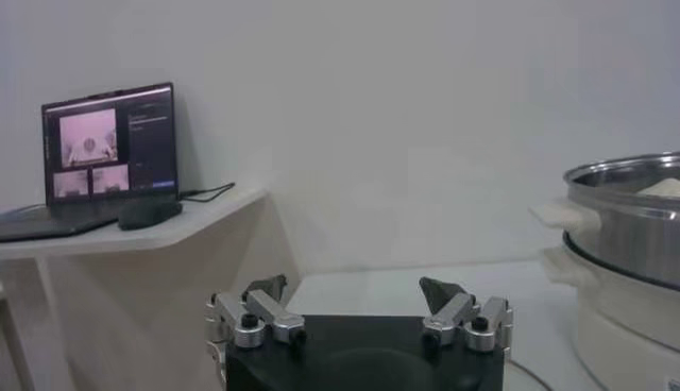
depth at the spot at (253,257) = 82.7 cm.
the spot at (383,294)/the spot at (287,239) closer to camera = The spot at (383,294).
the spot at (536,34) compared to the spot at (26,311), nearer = The spot at (536,34).
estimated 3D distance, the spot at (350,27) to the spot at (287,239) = 47.2 cm.
